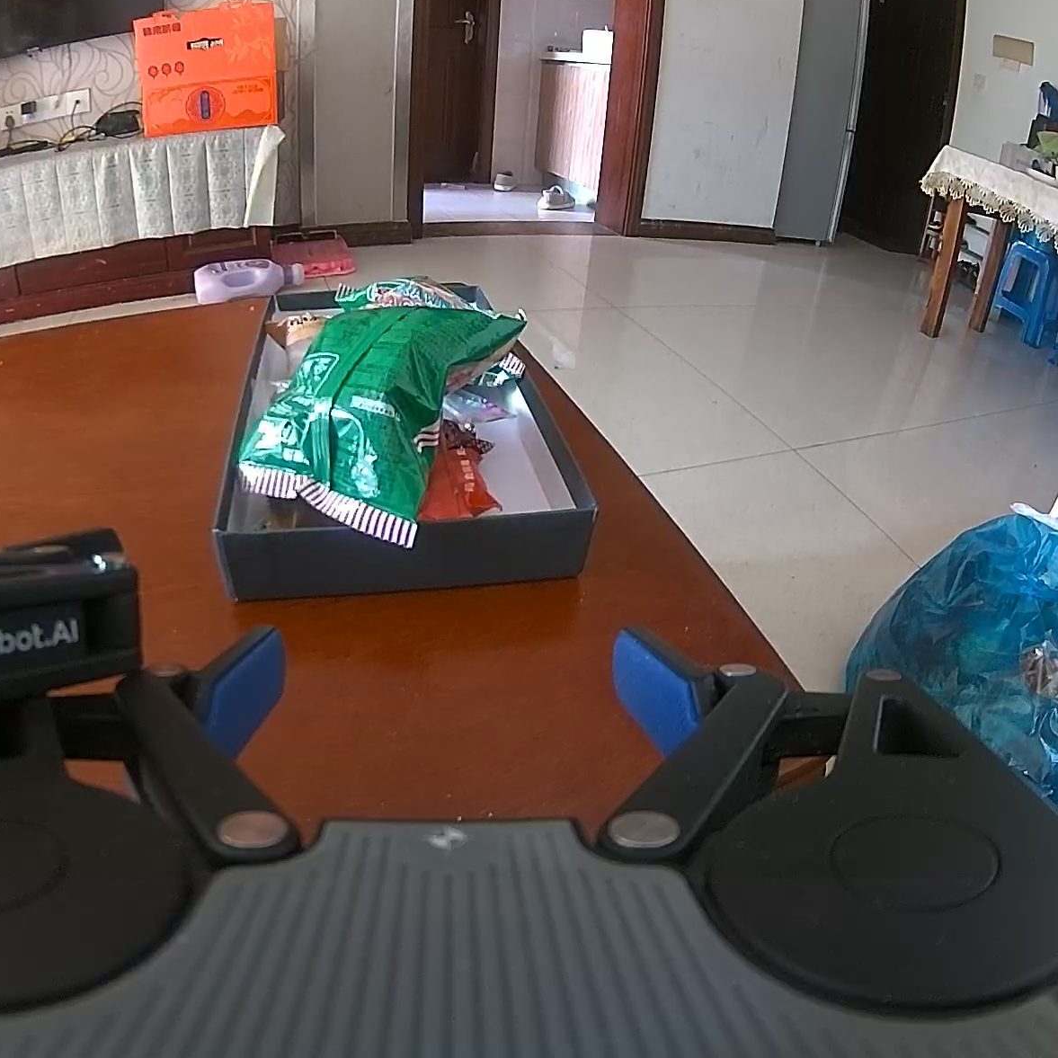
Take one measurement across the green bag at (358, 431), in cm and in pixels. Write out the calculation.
True size ~ 10.0 cm
Endpoints: (319, 510), (422, 307)
Size in the image = sqrt((422 - 319)**2 + (510 - 307)**2) = 228 px
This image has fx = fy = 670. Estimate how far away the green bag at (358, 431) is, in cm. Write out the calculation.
Distance = focal length * true size / size in the image = 670 * 10.0 / 228 = 29.4 cm
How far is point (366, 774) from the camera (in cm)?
21.7
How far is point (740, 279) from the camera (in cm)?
237.3
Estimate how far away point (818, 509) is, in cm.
115.9
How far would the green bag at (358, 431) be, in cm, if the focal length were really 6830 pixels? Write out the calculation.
Distance = focal length * true size / size in the image = 6830 * 10.0 / 228 = 299.6 cm
